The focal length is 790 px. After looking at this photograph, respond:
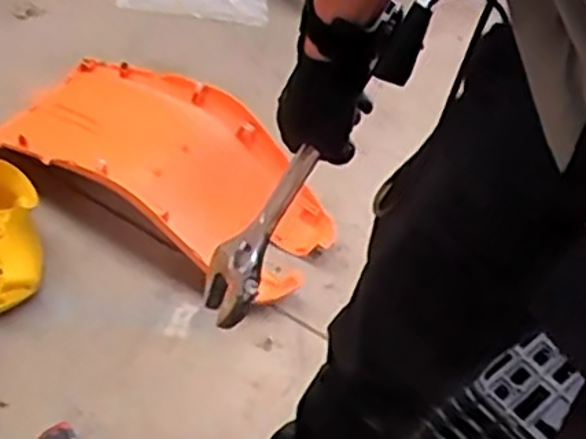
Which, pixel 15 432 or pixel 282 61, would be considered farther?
pixel 282 61

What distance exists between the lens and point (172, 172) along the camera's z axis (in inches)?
54.39

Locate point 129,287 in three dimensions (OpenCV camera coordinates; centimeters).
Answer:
(-26.4, 11.0, 127.2)

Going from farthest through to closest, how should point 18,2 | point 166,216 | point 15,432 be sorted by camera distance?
1. point 18,2
2. point 166,216
3. point 15,432

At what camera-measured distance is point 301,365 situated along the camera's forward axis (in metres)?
1.254

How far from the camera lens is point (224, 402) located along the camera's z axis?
3.937ft

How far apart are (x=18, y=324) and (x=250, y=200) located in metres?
0.444

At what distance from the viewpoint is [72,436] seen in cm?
109.3

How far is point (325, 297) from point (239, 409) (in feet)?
0.889

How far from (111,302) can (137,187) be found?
0.682ft

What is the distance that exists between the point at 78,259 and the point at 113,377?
0.195 meters

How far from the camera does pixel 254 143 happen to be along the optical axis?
1.451 metres

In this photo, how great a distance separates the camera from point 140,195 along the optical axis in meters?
1.309

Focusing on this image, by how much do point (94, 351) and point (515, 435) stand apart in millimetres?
628

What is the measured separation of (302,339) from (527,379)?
1.212 ft

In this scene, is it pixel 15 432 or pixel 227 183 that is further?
pixel 227 183

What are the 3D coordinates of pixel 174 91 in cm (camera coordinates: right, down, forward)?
(-22.3, -24.2, 148.4)

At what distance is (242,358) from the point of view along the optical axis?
1.253 m

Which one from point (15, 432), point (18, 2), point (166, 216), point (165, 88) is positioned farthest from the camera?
point (18, 2)

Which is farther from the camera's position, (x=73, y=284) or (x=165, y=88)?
(x=165, y=88)

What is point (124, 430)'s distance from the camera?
1147 millimetres

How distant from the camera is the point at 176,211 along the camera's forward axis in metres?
1.316

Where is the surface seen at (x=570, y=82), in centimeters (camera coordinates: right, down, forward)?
(16.1, -8.0, 45.8)
